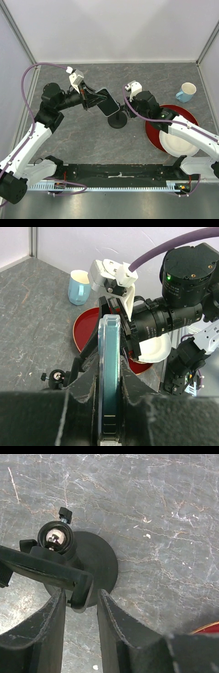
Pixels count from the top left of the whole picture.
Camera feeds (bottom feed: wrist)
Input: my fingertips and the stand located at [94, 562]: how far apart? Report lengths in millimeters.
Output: approx. 170 millimeters
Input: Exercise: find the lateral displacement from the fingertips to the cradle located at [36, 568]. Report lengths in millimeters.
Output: left 29 millimeters
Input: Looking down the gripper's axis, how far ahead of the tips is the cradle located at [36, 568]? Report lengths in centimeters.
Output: approx. 1.3 centimeters
